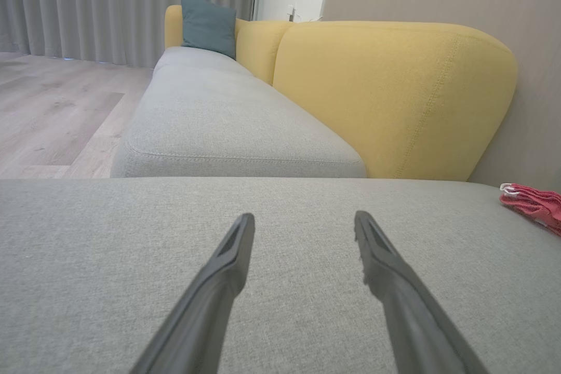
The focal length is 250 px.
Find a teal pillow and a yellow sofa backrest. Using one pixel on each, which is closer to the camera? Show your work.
Teal pillow: pixel (207, 26), depth ≈ 218.9 cm
Yellow sofa backrest: pixel (386, 98), depth ≈ 65.7 cm
Comparison: 65.7 < 218.9
Closer to the camera: yellow sofa backrest
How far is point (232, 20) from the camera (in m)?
2.303
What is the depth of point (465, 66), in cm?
53.4
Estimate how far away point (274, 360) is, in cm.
14.9
